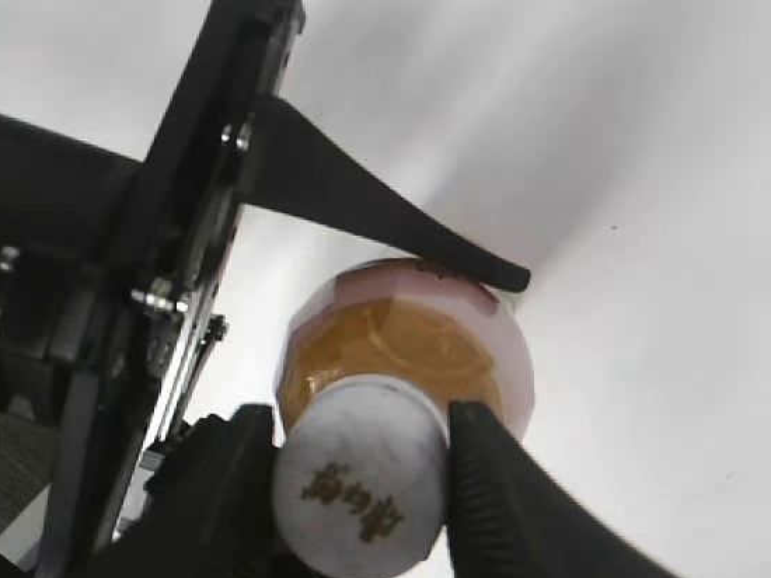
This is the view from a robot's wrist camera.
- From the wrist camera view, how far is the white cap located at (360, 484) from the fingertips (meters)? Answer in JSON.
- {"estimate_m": 0.011}
